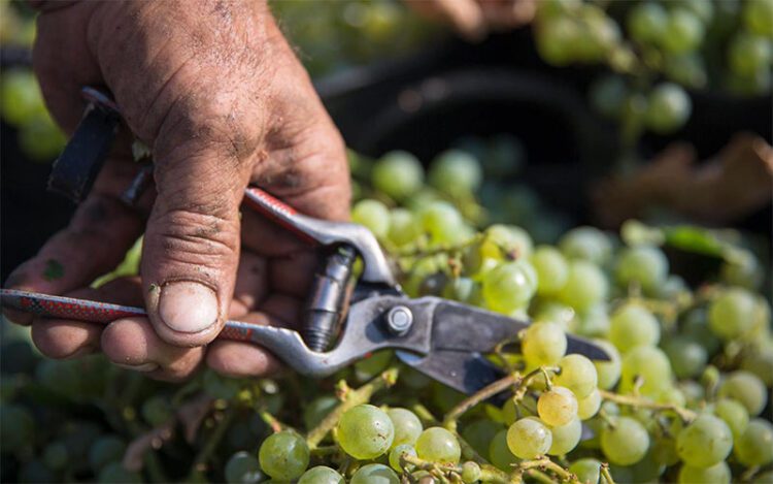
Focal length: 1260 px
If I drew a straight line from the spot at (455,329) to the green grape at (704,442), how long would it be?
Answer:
Looks like 0.077 m.
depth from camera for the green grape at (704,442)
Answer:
Around 0.354 m.
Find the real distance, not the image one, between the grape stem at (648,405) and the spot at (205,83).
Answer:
~0.155 m
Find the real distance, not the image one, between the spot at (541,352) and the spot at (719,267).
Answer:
Close to 0.151 m.
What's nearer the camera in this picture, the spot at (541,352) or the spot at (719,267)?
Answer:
The spot at (541,352) is closer.
